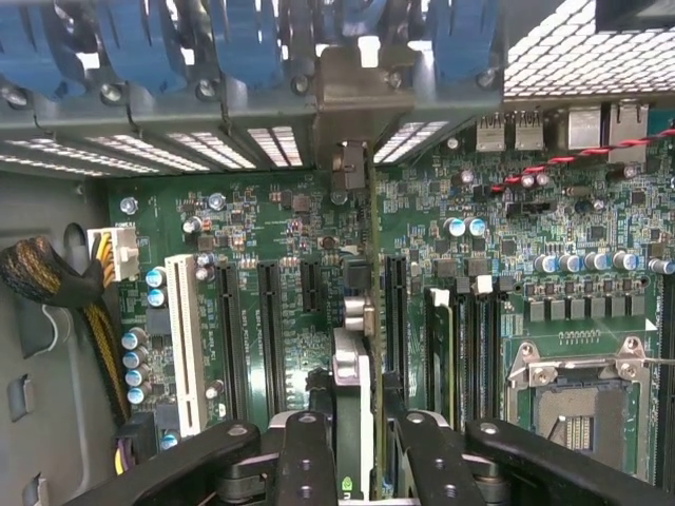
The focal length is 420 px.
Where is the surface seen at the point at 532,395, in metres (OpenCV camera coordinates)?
(0.102, 0.072, 0.214)

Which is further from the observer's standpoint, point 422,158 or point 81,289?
point 422,158

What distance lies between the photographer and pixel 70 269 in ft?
0.521

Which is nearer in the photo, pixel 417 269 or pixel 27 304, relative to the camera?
pixel 27 304

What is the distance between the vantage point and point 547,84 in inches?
5.91

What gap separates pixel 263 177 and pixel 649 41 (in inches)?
5.91

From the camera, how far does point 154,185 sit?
0.648ft

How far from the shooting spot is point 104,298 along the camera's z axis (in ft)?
0.626

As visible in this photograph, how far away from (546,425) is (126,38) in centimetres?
24.1

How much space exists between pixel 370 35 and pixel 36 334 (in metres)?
0.157

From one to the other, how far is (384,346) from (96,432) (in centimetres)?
14.1

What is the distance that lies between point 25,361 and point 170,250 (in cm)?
7.3

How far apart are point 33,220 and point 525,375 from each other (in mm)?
232

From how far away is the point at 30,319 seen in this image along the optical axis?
15.1 centimetres

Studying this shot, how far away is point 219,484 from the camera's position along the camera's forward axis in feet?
0.297

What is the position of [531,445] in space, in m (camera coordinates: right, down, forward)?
(0.043, 0.041, 0.091)

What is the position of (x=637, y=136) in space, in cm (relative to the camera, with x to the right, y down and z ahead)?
(12.8, -5.2, 17.5)

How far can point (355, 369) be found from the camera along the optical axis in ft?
0.437

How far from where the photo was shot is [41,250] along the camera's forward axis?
0.444 feet

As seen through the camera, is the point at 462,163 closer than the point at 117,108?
No

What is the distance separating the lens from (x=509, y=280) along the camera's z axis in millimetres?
192

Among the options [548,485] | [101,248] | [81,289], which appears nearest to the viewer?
[548,485]

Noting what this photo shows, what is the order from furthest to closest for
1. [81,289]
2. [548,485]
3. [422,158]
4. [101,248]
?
[422,158] → [101,248] → [81,289] → [548,485]
